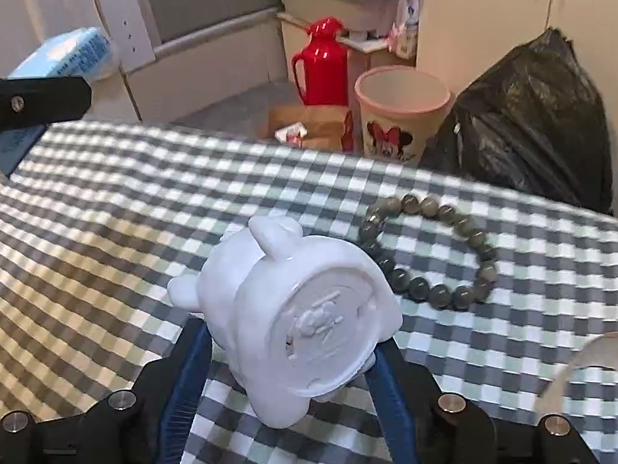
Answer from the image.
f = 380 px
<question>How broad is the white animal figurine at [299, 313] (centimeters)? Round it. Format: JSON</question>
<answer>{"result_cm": 4}</answer>
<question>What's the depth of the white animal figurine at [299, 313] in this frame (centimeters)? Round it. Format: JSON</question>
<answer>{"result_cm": 9}</answer>
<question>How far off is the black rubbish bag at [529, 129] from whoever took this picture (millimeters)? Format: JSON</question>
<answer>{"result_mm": 548}</answer>
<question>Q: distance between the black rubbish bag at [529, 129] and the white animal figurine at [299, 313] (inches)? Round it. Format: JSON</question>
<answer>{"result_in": 26}</answer>
